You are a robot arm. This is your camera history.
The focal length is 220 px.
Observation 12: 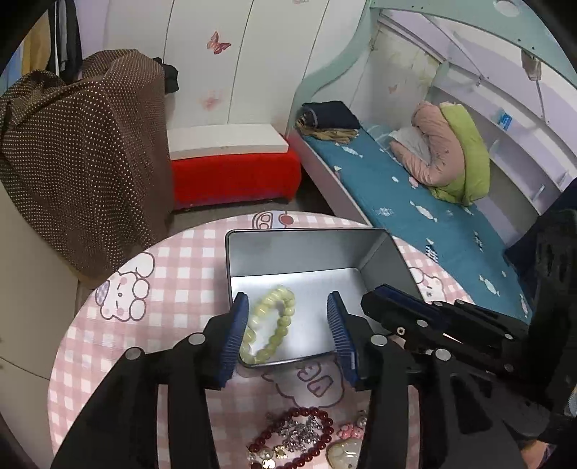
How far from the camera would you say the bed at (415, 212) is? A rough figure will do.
909 mm

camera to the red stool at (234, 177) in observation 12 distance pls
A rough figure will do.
1083 mm

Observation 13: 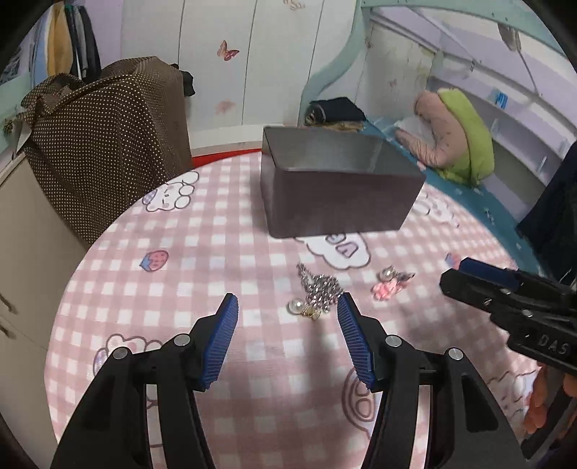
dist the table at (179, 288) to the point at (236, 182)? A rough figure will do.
146 mm

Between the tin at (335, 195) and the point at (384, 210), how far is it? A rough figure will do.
61 mm

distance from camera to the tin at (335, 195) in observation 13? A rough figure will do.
171 mm

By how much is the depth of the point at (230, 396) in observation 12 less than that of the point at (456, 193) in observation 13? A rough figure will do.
845 mm

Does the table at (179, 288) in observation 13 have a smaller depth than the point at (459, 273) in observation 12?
Yes

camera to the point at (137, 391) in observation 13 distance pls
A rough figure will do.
51 mm

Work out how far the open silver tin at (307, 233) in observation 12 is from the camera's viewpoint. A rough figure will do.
175 mm

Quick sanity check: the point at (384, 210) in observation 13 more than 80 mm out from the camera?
Yes

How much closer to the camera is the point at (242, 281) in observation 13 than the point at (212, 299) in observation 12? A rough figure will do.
26 mm

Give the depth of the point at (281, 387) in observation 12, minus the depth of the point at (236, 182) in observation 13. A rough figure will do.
-98 mm

